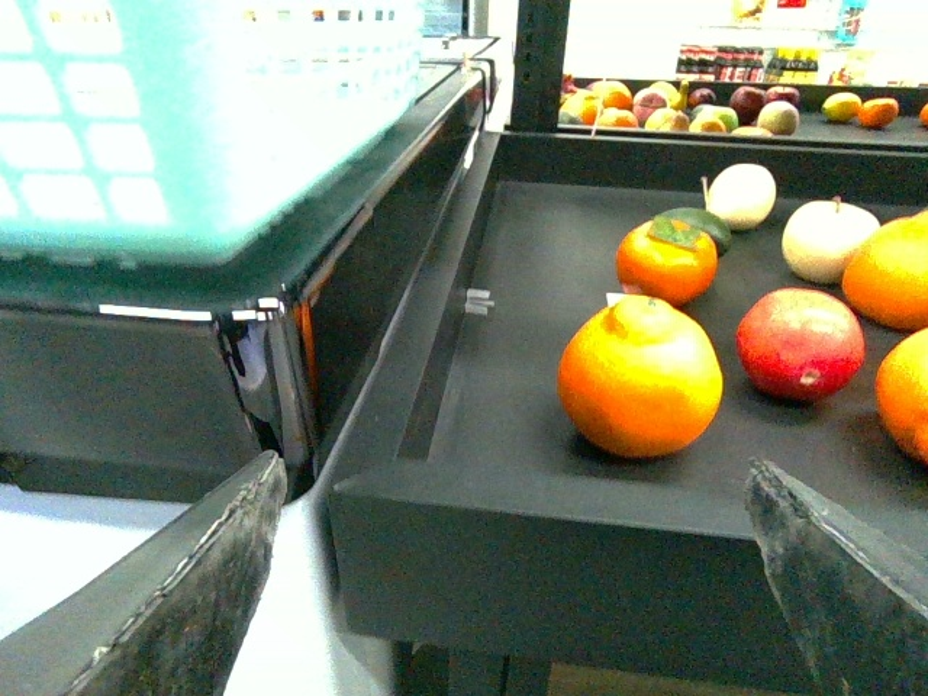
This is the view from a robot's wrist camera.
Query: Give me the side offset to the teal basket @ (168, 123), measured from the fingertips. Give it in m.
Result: Left by 0.087 m.
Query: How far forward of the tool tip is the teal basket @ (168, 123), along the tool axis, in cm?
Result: Around 8.5 cm.
